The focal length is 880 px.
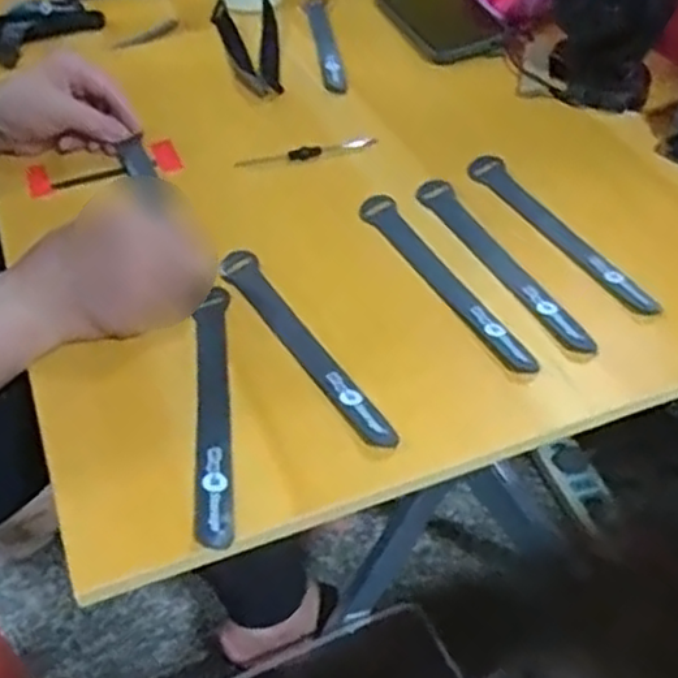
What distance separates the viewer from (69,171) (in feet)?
2.593

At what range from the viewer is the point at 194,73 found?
34.33 inches

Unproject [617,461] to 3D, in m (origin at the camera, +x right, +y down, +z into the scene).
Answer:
(0.364, 0.160, 1.161)

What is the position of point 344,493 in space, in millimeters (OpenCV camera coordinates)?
(3, 84, 474)

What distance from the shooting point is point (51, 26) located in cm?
116.3

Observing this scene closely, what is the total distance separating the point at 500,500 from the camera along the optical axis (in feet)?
3.738

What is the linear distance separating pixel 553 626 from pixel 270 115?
69.3 centimetres

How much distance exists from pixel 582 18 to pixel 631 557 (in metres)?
0.641

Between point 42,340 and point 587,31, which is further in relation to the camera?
point 587,31

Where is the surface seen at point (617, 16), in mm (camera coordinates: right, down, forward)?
(248, -287, 797)

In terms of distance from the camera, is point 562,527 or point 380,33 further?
point 562,527

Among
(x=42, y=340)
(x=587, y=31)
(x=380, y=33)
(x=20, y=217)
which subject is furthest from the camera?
(x=380, y=33)

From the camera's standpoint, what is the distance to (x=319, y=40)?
38.18 inches

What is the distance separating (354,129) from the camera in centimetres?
79.7

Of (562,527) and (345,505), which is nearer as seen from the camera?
(345,505)

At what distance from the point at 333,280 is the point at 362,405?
118 mm

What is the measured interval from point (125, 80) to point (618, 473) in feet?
2.545

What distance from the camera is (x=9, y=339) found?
0.544 meters

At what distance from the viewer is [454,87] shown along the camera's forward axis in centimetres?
84.8

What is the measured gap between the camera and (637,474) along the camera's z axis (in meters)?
1.145

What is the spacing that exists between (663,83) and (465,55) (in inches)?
7.54

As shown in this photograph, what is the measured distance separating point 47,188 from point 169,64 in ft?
0.728

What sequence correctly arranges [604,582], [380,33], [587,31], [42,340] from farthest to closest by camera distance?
[604,582] > [380,33] > [587,31] > [42,340]
